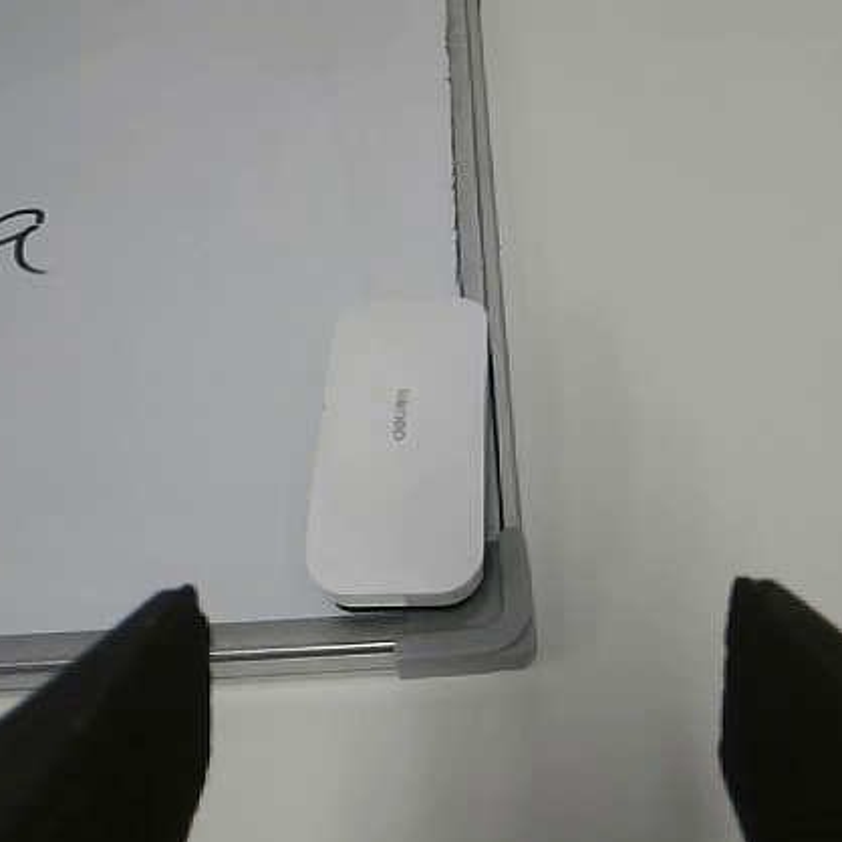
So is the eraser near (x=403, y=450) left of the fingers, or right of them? Left
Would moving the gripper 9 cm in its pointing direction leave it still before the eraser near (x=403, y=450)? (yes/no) Yes
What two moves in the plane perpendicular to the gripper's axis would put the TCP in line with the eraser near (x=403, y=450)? Left: 1.7 cm, then down: 7.3 cm
